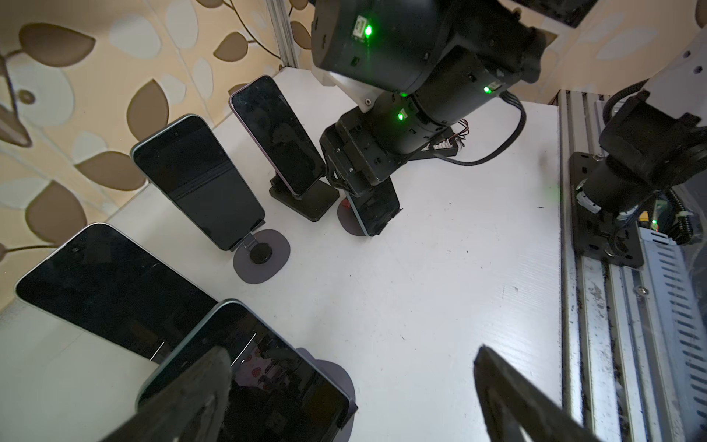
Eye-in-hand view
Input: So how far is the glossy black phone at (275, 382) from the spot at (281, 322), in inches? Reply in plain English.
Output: Straight line: 5.6 in.
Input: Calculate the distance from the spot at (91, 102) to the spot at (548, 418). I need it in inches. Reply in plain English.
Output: It's about 25.2 in.
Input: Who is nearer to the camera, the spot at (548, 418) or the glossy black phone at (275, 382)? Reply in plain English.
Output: The spot at (548, 418) is the nearer one.
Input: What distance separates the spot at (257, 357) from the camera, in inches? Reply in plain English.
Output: The depth is 6.7 in.
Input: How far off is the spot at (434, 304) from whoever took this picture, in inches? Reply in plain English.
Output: Roughly 12.3 in from the viewpoint.
